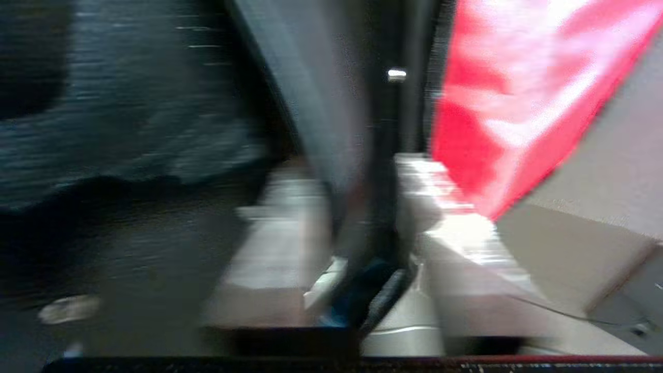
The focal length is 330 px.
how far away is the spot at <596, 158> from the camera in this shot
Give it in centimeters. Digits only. 31.7
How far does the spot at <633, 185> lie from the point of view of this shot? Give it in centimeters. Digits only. 31.0
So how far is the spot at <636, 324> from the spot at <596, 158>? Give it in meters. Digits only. 0.235
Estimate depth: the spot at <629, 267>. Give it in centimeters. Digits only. 36.2
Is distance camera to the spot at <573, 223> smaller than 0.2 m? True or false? False
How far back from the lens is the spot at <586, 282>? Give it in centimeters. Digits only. 41.4
